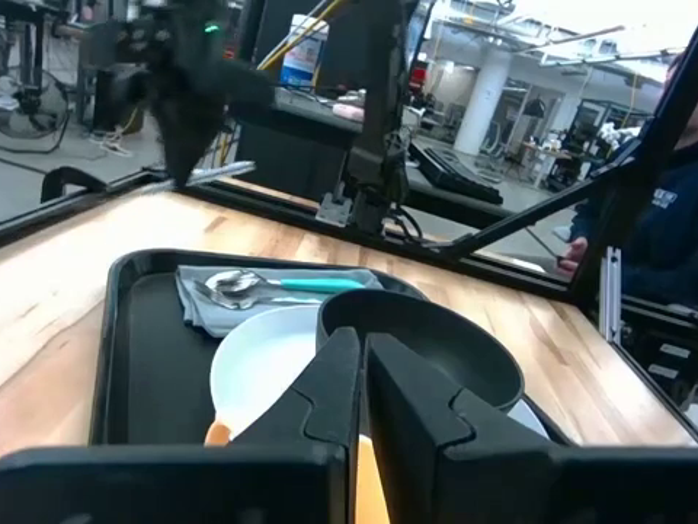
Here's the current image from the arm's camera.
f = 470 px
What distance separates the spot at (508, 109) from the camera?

That's 402.3 cm.

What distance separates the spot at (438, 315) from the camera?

That's 40.0 cm.

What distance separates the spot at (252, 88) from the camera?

That's 37.2 cm.

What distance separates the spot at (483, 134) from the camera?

That's 409.9 cm.

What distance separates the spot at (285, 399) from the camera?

That's 7.0 cm.

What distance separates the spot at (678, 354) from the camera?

That's 77.5 cm.

